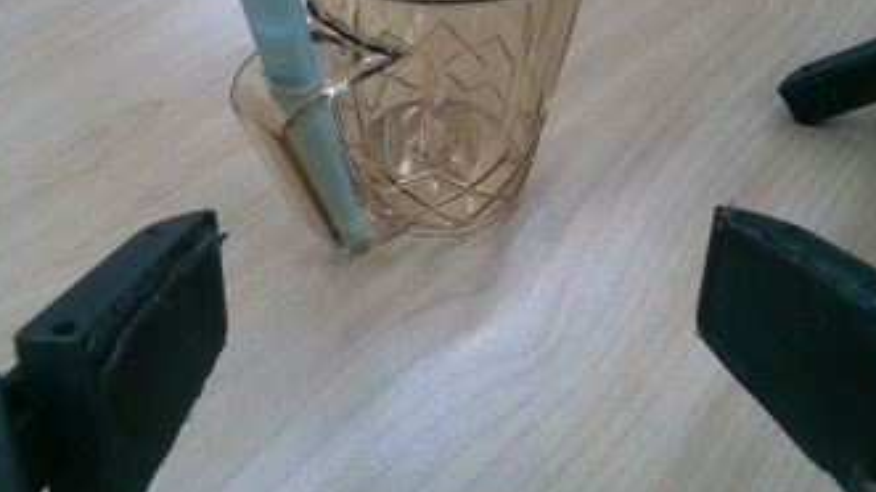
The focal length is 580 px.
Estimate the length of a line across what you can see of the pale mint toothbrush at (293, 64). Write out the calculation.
Physical size: about 1.1 cm
Edge pixels: (267, 72), (315, 58)
Size in the image = sqrt((315 - 267)^2 + (72 - 58)^2) = 50 px
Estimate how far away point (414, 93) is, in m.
0.146
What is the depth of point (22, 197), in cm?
22.1
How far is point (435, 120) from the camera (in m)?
0.155
